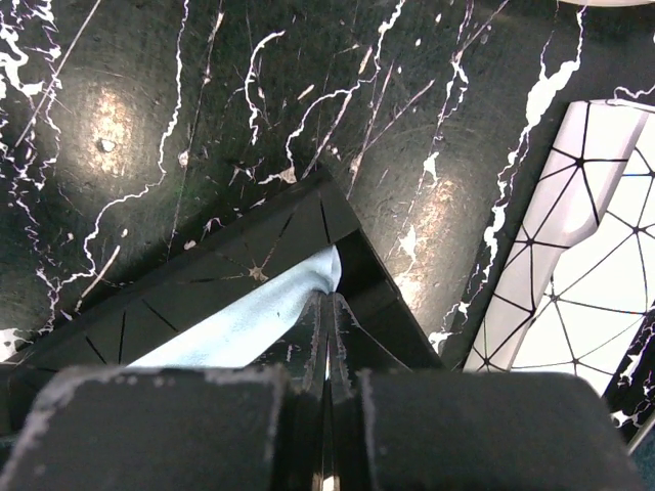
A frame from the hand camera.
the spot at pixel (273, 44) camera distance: 14.0 centimetres
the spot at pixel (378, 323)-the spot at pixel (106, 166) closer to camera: the spot at pixel (106, 166)
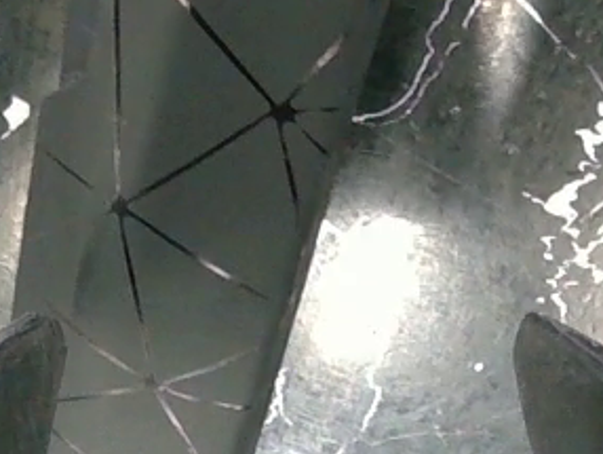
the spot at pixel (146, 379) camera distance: 16.3 centimetres
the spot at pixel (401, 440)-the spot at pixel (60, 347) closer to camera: the spot at pixel (60, 347)
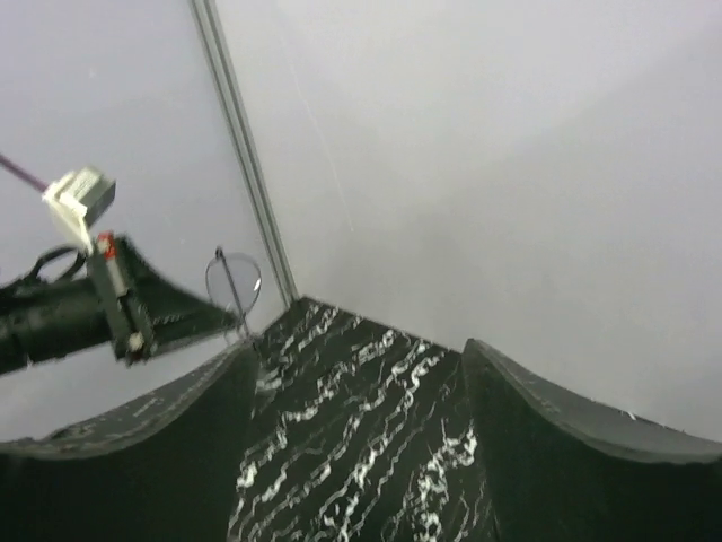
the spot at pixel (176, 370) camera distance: 91.1 centimetres
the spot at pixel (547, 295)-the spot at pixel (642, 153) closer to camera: the spot at pixel (642, 153)
